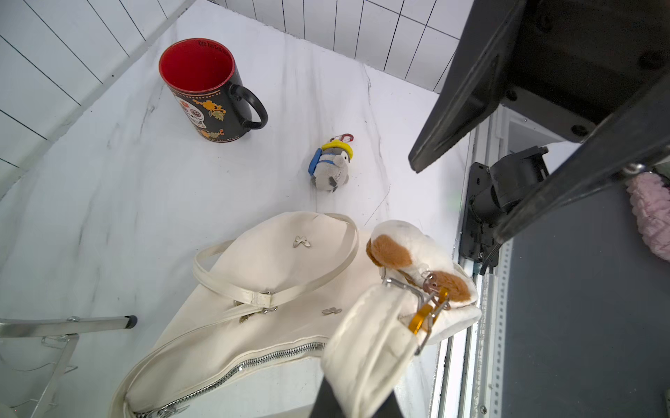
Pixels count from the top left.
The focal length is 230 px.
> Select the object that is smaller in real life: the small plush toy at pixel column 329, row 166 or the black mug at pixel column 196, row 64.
small plush toy
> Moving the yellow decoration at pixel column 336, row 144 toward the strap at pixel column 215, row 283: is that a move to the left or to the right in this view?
left
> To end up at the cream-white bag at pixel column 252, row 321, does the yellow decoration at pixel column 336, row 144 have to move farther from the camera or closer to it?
closer
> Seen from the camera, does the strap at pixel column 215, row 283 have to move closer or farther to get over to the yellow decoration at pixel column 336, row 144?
farther
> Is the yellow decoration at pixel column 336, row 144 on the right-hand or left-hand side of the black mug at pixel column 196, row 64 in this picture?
right
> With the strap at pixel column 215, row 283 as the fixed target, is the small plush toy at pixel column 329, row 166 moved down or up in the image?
down
